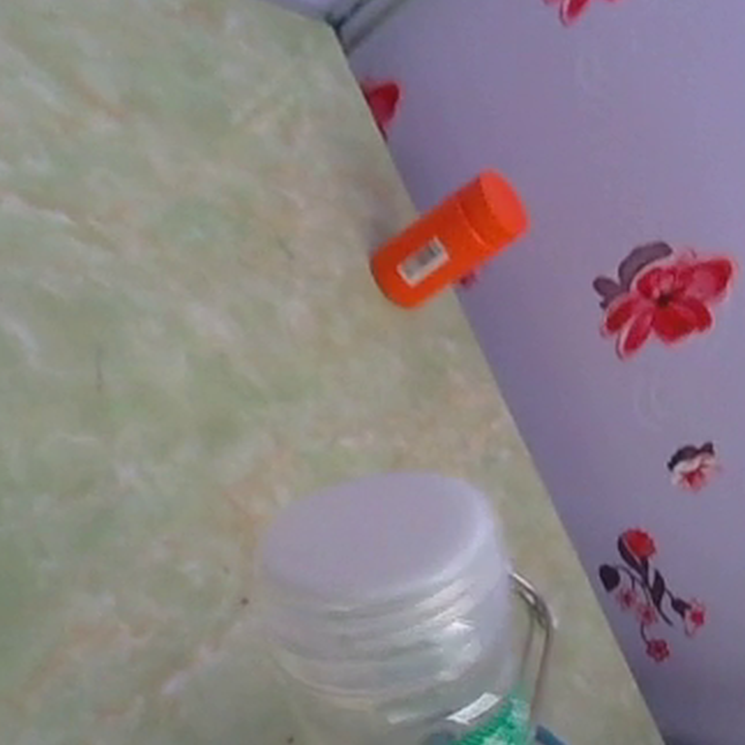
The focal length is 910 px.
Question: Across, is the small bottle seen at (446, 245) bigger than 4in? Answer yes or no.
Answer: No

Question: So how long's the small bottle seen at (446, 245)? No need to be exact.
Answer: 5in

